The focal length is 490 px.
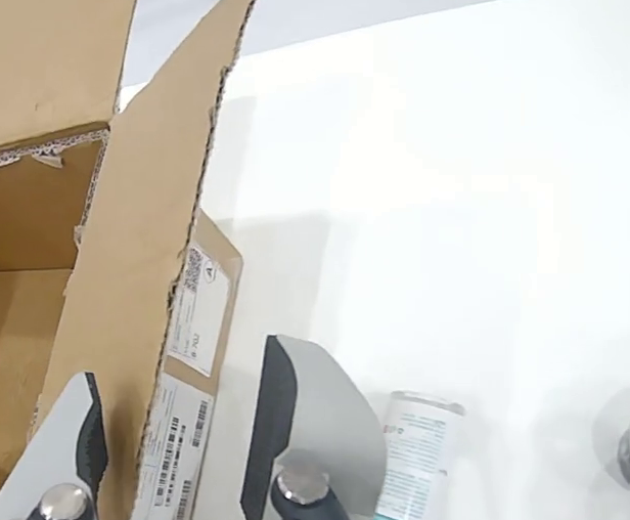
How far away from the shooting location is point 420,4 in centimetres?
132.3

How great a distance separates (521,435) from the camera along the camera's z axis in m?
0.286

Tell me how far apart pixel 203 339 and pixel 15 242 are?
7.64 inches

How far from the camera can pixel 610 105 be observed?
34.9 centimetres

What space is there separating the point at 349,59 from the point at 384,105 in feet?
0.187

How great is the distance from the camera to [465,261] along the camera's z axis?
335 millimetres

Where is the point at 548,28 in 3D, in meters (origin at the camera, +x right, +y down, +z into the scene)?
(0.149, -0.148, 0.383)

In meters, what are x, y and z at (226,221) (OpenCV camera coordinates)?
(-0.073, -0.028, 0.406)

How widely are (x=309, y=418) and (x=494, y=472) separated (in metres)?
0.232

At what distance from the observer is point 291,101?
431 mm

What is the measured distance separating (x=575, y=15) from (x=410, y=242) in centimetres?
18.2

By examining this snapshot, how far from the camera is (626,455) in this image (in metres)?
0.265

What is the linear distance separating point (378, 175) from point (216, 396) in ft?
0.640

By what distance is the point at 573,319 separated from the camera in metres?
0.304

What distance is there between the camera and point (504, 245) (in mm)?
333

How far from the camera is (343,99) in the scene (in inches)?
16.36

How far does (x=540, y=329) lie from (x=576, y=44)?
19.0 cm

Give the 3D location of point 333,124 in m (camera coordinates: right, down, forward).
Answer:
(0.011, -0.098, 0.409)

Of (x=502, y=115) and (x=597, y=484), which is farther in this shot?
(x=502, y=115)

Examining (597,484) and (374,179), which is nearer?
(597,484)
